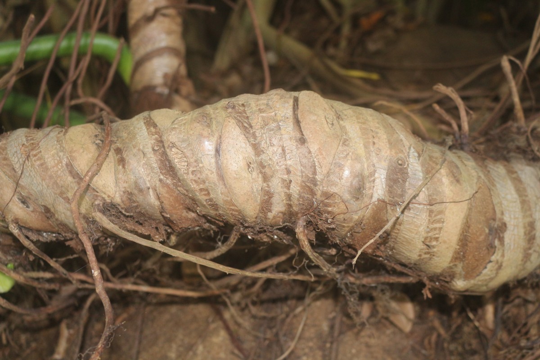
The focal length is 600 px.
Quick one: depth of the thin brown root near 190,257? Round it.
11 inches.

